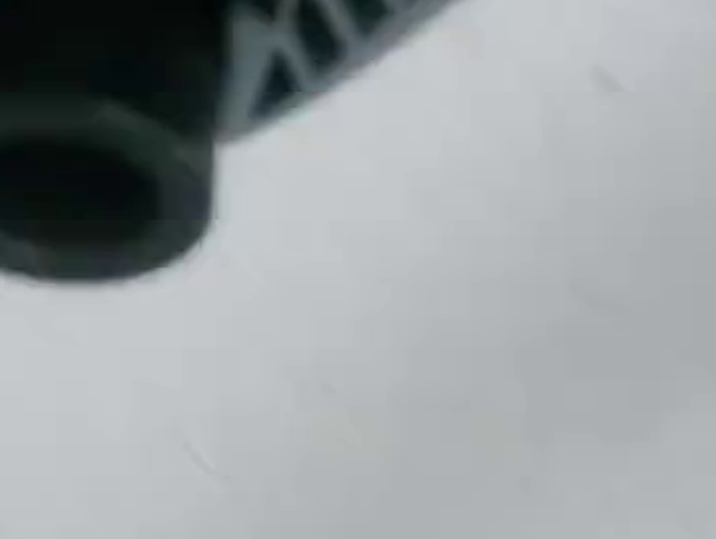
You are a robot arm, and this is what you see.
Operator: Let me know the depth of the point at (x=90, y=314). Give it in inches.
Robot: 11.4 in
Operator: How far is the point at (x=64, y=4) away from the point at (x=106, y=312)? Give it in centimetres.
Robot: 22.5 cm
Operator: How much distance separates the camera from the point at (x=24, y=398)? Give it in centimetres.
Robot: 27.2 cm
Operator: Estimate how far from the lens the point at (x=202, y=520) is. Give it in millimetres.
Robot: 252 mm
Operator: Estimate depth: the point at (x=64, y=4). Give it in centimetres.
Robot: 7.4 cm
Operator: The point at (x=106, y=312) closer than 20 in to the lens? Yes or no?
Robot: yes
